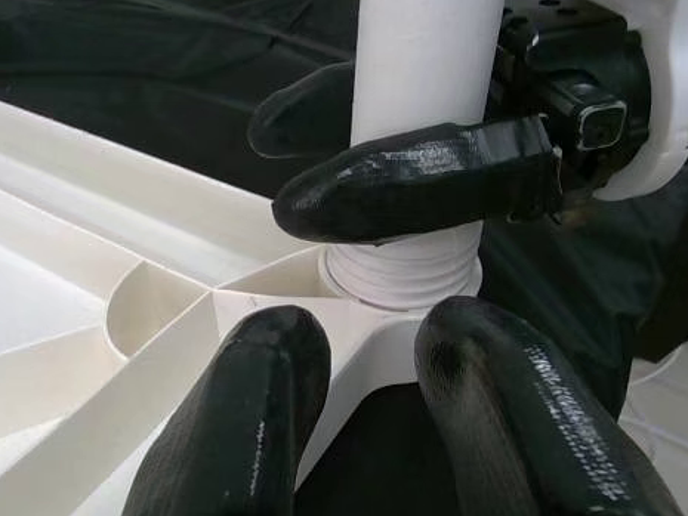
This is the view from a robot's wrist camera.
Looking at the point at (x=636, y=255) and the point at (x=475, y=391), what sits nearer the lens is the point at (x=475, y=391).
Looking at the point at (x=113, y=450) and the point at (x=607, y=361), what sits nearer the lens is the point at (x=113, y=450).
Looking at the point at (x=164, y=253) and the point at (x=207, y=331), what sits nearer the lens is the point at (x=207, y=331).
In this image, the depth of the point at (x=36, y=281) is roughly 230 millimetres.
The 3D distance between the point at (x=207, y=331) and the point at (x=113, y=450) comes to 45 millimetres.
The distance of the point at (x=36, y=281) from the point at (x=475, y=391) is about 205 millimetres.
